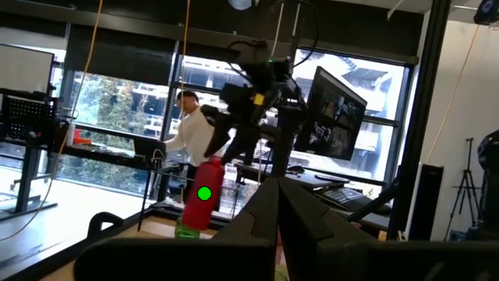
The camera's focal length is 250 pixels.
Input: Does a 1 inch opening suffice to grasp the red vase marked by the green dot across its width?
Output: no
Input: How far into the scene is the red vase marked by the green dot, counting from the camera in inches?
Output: approximately 17.8 inches
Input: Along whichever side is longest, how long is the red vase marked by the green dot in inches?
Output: approximately 5.5 inches
